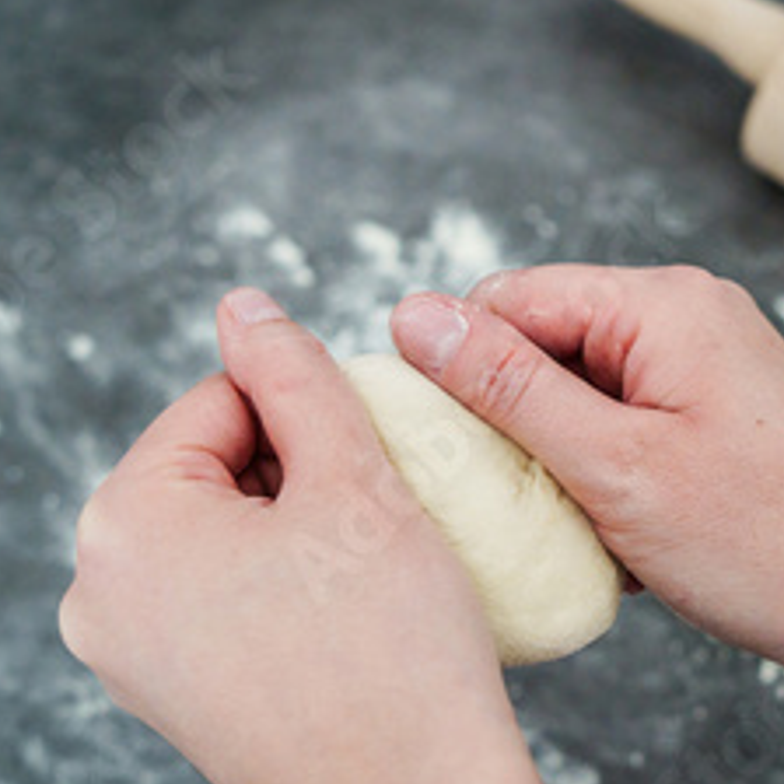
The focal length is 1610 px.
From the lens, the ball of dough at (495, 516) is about 427 mm away.
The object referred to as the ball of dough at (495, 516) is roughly 95 mm long.
